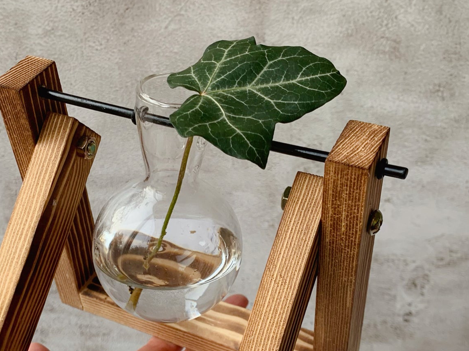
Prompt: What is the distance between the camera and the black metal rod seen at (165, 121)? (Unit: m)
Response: 0.384 metres

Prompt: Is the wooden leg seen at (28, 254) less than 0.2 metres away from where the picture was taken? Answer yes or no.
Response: no

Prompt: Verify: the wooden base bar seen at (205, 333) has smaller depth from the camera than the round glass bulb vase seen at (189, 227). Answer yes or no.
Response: no

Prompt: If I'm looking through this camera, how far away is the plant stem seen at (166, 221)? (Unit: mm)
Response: 393 millimetres

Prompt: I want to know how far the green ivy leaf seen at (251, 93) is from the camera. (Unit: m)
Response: 0.365 metres

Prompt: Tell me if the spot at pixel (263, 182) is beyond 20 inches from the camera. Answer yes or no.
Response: yes

